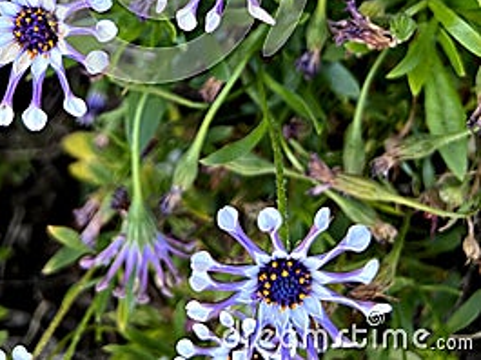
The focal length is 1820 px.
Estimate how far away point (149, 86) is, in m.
0.613
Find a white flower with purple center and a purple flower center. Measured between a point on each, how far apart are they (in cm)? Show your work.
White flower with purple center: pixel (282, 280), depth ≈ 54.1 cm
Purple flower center: pixel (284, 282), depth ≈ 54.1 cm
Offset in the image plane ≈ 0.1 cm
Depth offset = 54.1 − 54.1 = 0.0 cm
Distance = √(offset in the image plane² + depth offset²) = √(0.1² + 0.0²) = 0.1 cm
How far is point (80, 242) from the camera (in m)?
0.616
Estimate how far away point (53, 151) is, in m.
0.734
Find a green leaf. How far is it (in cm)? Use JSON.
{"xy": [445, 117], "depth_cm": 58.9}
